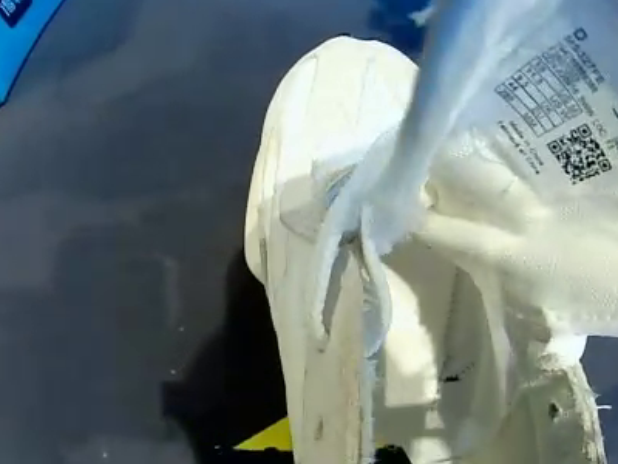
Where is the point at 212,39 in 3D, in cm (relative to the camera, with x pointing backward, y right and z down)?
(-20.3, -6.9, -14.4)

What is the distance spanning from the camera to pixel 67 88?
19.3cm

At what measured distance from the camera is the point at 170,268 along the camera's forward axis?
154 mm

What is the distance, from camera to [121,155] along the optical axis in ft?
0.569

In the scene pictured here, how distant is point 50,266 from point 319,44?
0.225m

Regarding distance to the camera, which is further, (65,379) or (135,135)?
(135,135)

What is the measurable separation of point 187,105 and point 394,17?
0.573 feet

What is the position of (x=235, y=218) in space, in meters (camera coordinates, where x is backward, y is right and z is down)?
(-0.163, -0.037, -0.007)

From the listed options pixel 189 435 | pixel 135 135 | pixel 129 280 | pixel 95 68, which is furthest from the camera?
pixel 95 68

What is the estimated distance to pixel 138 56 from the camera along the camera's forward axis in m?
0.200

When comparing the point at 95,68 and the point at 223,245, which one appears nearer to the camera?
the point at 223,245

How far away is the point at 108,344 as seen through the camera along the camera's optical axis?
141 mm

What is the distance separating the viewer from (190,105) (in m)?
0.184

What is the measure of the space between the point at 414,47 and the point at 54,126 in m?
0.270

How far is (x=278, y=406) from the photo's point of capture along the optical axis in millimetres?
137

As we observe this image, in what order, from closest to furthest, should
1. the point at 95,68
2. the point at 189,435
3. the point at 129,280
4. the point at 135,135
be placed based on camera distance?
1. the point at 189,435
2. the point at 129,280
3. the point at 135,135
4. the point at 95,68

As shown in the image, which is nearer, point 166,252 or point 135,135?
point 166,252

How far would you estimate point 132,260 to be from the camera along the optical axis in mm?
155

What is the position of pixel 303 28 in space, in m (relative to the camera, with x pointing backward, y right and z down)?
(-0.208, -0.004, -0.152)

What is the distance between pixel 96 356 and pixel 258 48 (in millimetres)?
215

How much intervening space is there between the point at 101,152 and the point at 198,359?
143 millimetres

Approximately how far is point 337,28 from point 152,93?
0.137 metres

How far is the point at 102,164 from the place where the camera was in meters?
0.171
